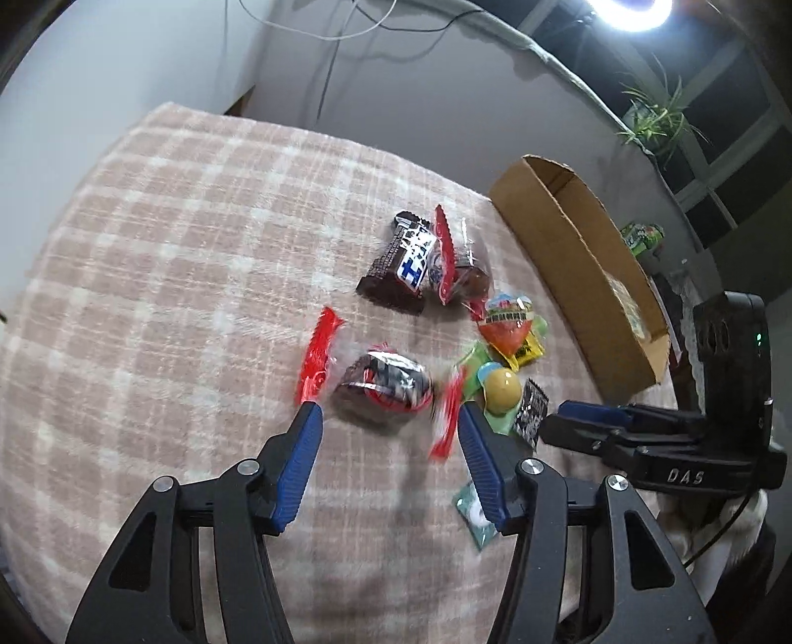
### How broad is the dark snack located at (386,385) in centimeters? Answer in JSON.
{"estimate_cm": 3.8}

### As seen in the photo, which lies farther from the camera: the dark snack located at (386,385) or the cardboard box? Answer in JSON.
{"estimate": "cardboard box"}

### I need the actual distance from the cardboard box located at (559,222) to the dark snack located at (386,385), not the on-screen one. Report lengths in centimeters. Answer in JSON.
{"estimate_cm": 21.2}

